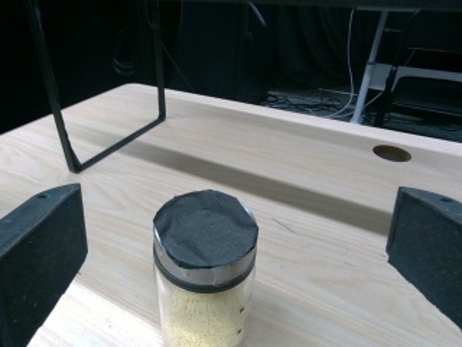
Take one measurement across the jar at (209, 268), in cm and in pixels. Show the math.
True size ~ 5.0 cm
Endpoints: (155, 268), (253, 268)
Size in the image = 253 - 155 = 98 px
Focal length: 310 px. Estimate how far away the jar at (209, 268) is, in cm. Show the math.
Depth = focal length * true size / size in the image = 310 * 5.0 / 98 = 15.8 cm
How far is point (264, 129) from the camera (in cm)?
51.0
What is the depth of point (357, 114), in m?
1.953
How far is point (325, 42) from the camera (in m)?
2.065
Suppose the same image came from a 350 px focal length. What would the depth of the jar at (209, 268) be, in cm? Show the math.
Depth = focal length * true size / size in the image = 350 * 5.0 / 98 = 17.9 cm
